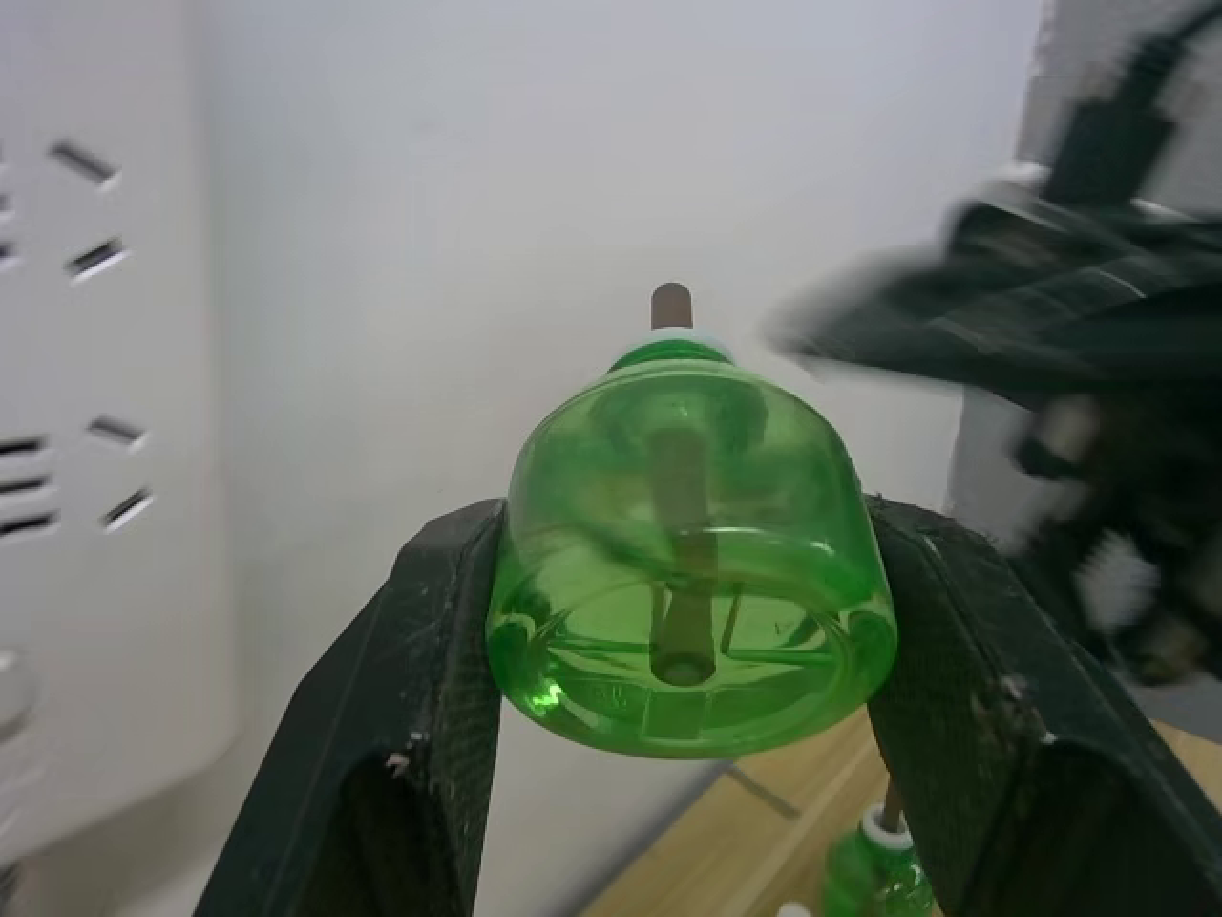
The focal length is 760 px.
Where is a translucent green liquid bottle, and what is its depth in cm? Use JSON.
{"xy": [694, 600], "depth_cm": 7.3}
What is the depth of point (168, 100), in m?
0.132
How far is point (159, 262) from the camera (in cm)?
13.9
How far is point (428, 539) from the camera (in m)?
0.081
